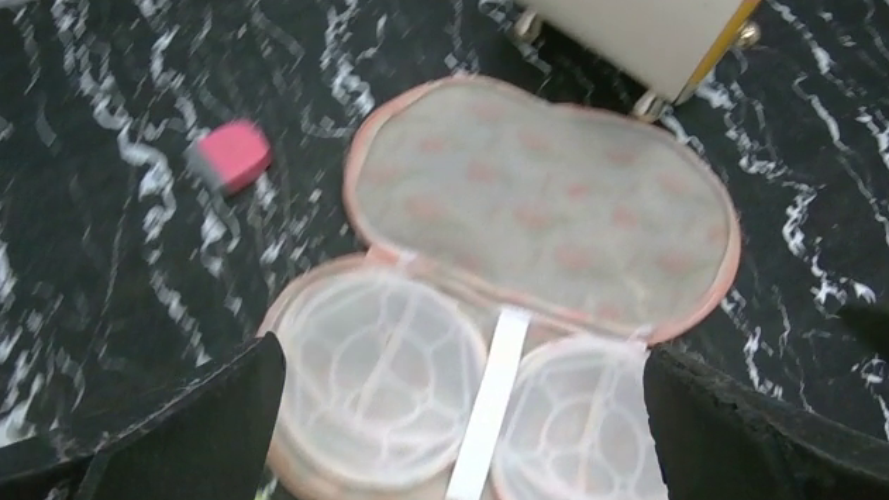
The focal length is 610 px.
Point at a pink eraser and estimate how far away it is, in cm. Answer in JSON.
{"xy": [227, 154], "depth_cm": 45.1}
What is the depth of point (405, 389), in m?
0.426
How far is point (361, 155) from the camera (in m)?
0.469
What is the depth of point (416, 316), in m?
0.433
